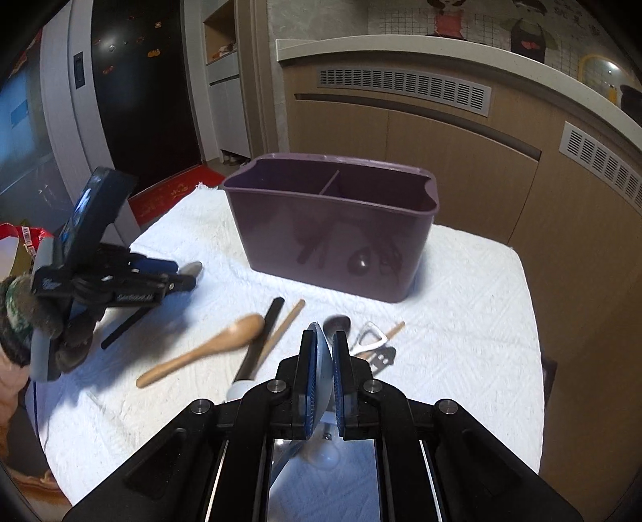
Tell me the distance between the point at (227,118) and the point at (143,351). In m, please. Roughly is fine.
~1.99m
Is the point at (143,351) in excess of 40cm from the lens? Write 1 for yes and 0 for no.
0
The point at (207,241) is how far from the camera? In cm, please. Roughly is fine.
~32cm
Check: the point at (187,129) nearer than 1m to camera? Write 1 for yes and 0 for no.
0
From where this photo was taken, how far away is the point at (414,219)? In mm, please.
~165mm
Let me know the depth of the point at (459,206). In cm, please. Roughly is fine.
~61cm
